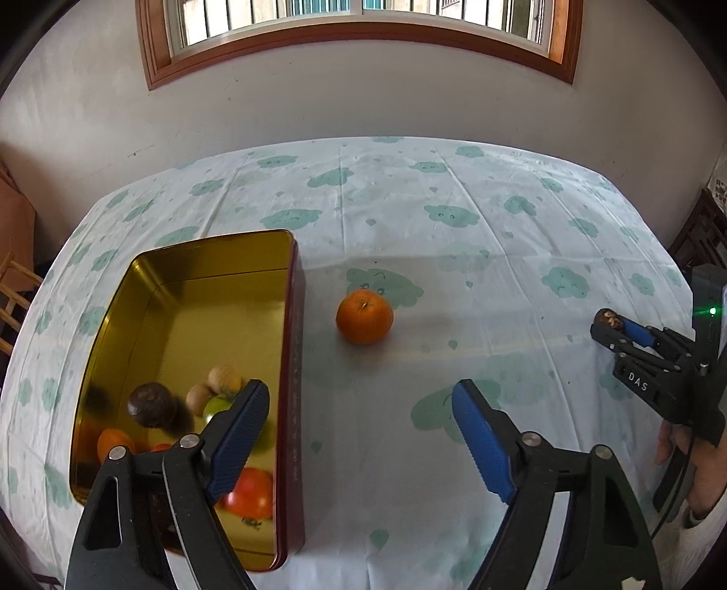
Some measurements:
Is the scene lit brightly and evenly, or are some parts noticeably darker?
some parts are noticeably darker
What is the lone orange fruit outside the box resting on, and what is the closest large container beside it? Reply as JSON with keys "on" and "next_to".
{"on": "patterned tablecloth", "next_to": "open box with a gold interior"}
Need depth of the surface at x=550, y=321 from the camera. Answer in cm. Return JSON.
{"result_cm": 21.9}
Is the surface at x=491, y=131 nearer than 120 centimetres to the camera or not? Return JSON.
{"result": true}
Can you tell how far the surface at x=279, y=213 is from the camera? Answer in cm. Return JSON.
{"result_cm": 31.1}
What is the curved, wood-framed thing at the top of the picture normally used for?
letting in light and air
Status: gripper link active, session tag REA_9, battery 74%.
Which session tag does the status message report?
REA_9
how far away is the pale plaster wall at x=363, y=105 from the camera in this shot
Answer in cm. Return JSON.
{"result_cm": 74.0}
